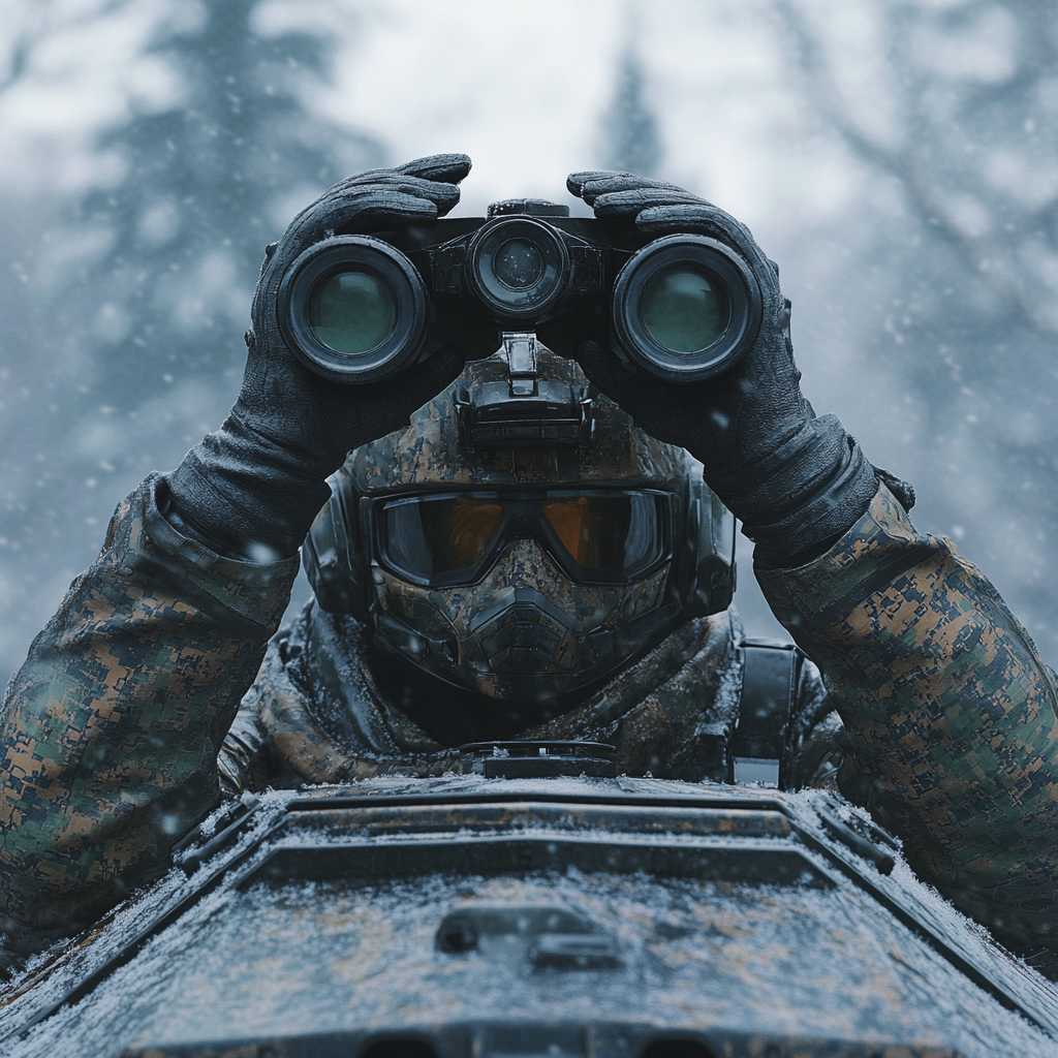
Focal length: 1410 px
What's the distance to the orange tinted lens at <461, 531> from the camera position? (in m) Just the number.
0.825
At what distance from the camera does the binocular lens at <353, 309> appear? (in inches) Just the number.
25.0
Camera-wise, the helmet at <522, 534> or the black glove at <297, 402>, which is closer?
black glove
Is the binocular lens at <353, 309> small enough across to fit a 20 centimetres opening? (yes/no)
yes
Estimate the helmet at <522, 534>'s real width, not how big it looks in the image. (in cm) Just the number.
24.7
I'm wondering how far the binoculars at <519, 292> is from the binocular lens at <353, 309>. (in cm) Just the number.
7.5
